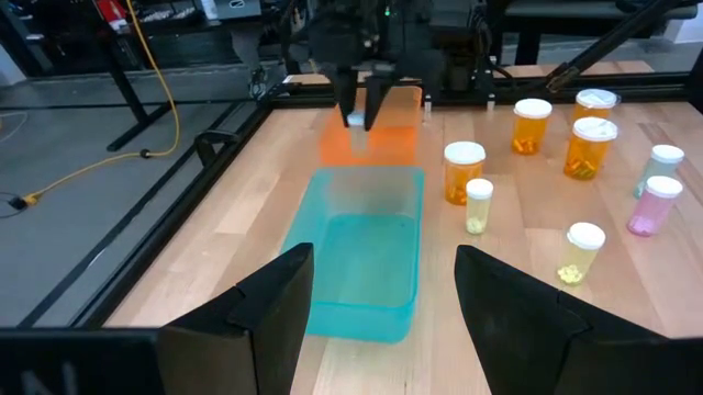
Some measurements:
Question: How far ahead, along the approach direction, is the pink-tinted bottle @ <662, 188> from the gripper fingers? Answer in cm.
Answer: I'd say 22.5 centimetres.

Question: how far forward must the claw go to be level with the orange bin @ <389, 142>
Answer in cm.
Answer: That'd be 36.8 centimetres.

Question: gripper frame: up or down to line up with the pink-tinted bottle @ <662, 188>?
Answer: It's down.

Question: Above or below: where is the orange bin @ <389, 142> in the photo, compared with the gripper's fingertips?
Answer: In the photo, the orange bin @ <389, 142> is above the gripper's fingertips.

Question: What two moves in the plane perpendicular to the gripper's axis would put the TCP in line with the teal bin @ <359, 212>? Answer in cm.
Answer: Move the gripper 0.5 centimetres left and 11.1 centimetres down.

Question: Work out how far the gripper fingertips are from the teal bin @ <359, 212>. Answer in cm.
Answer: Approximately 33.9 centimetres.

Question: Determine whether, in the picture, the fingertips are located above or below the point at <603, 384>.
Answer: The fingertips appear above the point at <603, 384> in the picture.

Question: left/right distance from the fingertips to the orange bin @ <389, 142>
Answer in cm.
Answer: 3.4 centimetres right, approximately.

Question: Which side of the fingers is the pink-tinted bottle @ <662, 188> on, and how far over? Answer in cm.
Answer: 28.4 centimetres right, roughly.

